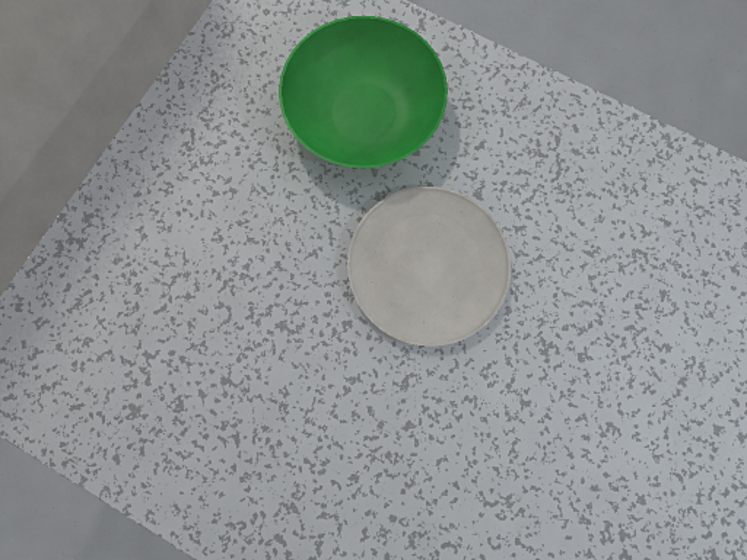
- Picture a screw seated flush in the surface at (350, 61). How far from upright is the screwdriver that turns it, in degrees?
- 36 degrees
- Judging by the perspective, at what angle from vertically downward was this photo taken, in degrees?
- 10 degrees
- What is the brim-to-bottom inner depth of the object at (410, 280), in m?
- 0.01 meters
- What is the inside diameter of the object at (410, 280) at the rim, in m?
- 0.16 meters
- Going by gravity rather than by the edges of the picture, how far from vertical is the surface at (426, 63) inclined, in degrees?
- 30 degrees
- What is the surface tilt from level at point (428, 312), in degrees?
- 1 degree
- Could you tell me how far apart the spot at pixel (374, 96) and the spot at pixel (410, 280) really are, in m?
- 0.21 meters
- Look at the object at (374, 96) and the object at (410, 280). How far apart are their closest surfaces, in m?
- 0.03 meters
